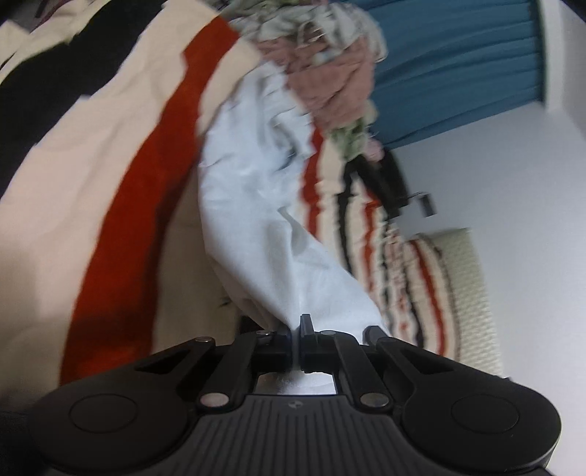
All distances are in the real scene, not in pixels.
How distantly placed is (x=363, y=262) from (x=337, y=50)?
3.359ft

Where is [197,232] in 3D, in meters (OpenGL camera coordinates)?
(-0.116, 0.029, -0.309)

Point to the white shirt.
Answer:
(256,205)

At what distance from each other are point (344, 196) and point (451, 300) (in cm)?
112.3

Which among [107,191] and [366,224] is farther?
[366,224]

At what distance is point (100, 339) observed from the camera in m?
0.18

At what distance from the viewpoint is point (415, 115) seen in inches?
75.45

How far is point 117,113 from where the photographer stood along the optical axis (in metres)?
0.23

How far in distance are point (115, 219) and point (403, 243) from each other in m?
1.58

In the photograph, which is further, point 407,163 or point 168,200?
point 407,163

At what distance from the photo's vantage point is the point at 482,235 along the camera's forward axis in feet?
5.31

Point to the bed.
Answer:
(92,176)

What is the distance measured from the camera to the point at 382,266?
1.08 meters

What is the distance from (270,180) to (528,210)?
1.99 meters

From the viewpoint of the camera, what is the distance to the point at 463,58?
4.364ft

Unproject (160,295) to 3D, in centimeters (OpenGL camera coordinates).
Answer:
(-13.7, -3.9, -25.2)

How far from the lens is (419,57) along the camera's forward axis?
4.617ft

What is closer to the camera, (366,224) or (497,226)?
(366,224)

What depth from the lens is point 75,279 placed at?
7.07 inches
